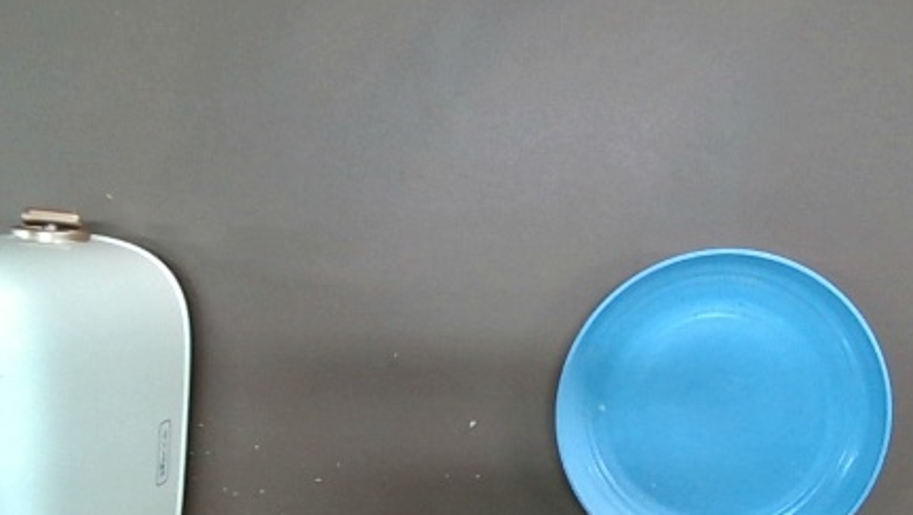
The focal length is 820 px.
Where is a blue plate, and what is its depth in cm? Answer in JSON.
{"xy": [728, 402], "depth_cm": 50.2}
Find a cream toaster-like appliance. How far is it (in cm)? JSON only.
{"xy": [39, 338], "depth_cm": 34.8}
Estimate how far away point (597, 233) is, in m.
0.49
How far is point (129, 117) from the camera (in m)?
0.48
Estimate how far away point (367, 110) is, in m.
0.48
